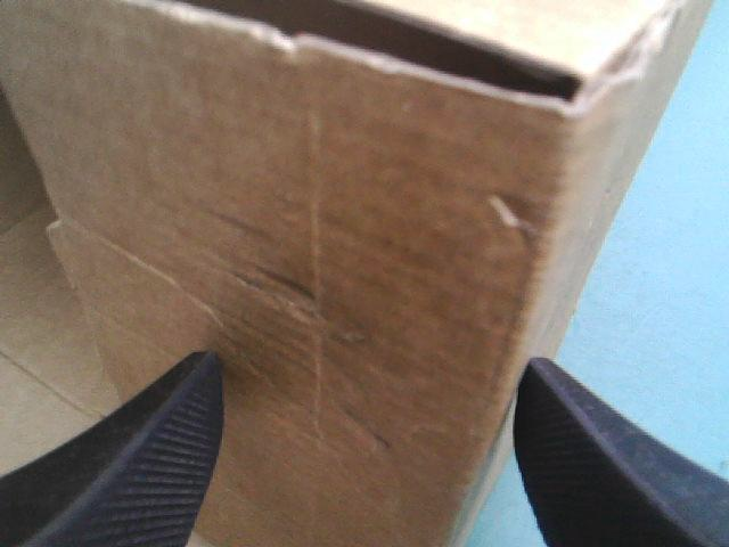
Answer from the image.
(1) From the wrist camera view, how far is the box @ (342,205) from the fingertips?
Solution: About 0.056 m.
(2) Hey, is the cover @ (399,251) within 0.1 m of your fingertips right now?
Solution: Yep.
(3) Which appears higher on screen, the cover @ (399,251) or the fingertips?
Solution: The cover @ (399,251).
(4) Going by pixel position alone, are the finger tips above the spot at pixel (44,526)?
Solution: Yep.
